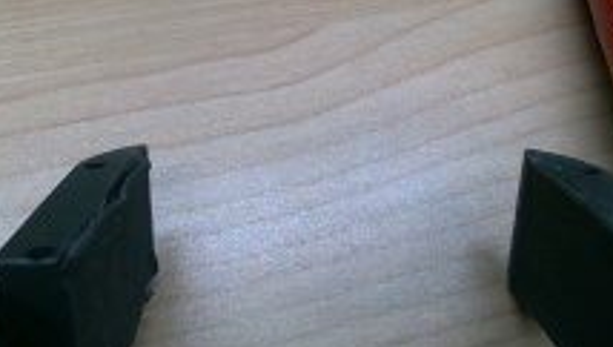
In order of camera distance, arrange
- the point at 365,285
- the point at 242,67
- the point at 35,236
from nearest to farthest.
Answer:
1. the point at 35,236
2. the point at 365,285
3. the point at 242,67

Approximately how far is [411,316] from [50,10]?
0.10 m

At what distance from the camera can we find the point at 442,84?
130 millimetres

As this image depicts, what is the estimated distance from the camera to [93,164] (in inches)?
3.36

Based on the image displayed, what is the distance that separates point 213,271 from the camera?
4.27 inches

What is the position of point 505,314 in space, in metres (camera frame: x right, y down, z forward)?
(0.034, 0.024, 0.107)

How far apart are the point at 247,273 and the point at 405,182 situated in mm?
34

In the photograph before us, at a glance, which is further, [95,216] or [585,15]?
[585,15]

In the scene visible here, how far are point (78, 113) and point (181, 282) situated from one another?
0.04m

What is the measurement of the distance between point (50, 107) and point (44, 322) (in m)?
0.07

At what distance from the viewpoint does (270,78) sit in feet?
0.42

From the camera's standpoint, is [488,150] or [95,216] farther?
[488,150]

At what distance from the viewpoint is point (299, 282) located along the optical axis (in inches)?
4.26

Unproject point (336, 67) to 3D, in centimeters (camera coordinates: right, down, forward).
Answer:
(0.6, -2.2, 13.0)

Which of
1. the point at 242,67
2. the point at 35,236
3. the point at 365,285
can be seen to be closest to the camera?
the point at 35,236

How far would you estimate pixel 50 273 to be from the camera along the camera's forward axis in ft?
0.20

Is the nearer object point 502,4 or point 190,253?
point 190,253

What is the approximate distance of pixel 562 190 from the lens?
0.267ft

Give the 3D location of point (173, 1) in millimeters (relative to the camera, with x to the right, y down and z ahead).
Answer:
(-30, -38, 137)

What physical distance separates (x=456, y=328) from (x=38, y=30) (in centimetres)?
10.4

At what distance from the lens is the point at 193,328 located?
0.10 metres

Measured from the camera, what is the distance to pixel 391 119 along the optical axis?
125mm

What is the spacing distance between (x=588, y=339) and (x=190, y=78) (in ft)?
0.28
